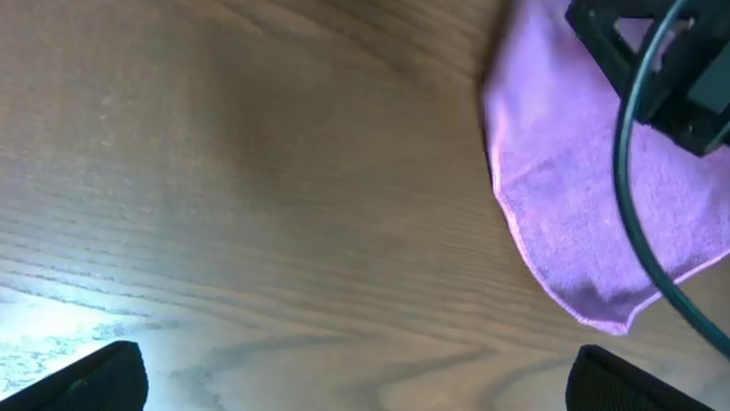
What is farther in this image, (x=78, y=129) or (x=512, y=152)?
(x=512, y=152)

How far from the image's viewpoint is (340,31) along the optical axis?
0.298 metres

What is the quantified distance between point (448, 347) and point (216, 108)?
8.93 inches

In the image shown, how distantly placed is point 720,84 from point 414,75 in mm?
173

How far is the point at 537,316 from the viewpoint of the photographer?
1.185 feet

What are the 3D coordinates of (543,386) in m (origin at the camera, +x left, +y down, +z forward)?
(-0.140, 0.142, 0.365)

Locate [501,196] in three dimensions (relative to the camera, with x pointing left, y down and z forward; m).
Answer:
(-0.101, -0.007, 0.345)

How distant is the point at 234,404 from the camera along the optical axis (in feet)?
0.914

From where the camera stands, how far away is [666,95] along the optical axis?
208mm

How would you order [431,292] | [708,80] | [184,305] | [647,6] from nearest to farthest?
[708,80] < [647,6] < [184,305] < [431,292]

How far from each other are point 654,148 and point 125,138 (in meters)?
0.410

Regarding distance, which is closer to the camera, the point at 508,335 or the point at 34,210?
the point at 34,210

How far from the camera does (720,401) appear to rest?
44.2 centimetres

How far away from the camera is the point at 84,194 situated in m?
0.247

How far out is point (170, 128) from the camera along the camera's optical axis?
0.860 feet

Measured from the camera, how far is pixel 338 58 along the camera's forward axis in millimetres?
298

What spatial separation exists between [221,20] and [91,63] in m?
0.076

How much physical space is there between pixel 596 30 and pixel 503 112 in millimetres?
102

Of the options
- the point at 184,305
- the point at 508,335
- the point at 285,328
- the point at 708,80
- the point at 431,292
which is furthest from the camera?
the point at 508,335

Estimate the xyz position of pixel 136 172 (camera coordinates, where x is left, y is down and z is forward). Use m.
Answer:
(0.129, -0.019, 0.256)

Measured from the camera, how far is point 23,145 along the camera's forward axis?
0.236 m

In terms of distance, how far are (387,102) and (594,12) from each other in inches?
5.12

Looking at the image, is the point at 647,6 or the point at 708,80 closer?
the point at 708,80
